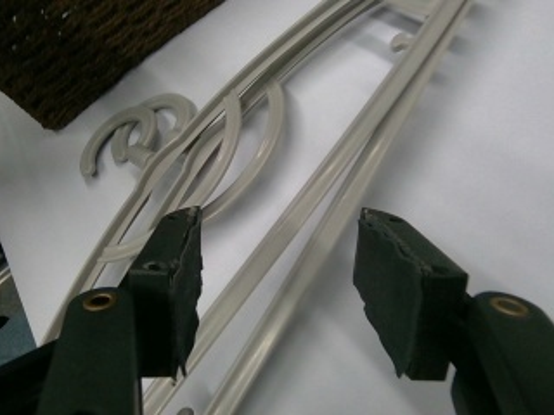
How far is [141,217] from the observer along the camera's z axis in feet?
0.738

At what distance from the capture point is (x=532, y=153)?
0.586 ft

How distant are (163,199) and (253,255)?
0.313 ft

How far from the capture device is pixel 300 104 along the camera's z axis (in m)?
0.233

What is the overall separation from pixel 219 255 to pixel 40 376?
0.139m

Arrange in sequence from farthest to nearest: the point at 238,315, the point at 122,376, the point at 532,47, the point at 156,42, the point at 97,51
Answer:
the point at 156,42, the point at 97,51, the point at 532,47, the point at 238,315, the point at 122,376

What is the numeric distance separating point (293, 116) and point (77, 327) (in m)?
0.190

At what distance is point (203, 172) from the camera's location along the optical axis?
0.739 ft

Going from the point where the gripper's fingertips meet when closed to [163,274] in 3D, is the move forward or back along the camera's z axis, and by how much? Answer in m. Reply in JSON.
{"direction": "back", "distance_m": 0.043}

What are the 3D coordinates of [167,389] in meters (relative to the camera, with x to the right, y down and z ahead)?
(-0.051, 0.084, 0.169)

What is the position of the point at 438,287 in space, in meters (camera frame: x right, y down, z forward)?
(0.029, 0.015, 0.072)

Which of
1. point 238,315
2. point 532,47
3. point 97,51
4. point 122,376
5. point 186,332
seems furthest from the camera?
point 97,51

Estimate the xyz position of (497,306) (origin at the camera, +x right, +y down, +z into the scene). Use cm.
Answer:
(3.8, 1.7, 6.9)

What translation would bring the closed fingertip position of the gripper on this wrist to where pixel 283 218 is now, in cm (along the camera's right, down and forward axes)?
(0.4, -0.2, 4.9)

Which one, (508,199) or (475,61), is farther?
(475,61)

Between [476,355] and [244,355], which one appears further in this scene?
[244,355]

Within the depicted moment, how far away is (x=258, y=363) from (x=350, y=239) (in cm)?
7.1

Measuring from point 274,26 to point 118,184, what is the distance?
16.0cm

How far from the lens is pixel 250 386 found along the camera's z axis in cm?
14.9

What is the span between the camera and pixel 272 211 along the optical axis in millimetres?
202

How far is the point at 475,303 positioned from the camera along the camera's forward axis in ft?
0.231

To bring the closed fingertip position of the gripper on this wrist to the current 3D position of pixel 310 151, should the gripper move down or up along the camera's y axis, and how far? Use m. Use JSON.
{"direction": "up", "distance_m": 0.038}

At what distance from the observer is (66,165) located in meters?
0.271

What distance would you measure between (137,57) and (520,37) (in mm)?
258

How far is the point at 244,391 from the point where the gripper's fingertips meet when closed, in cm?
7.5

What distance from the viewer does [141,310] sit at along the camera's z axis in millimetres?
71

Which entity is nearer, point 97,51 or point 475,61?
point 475,61
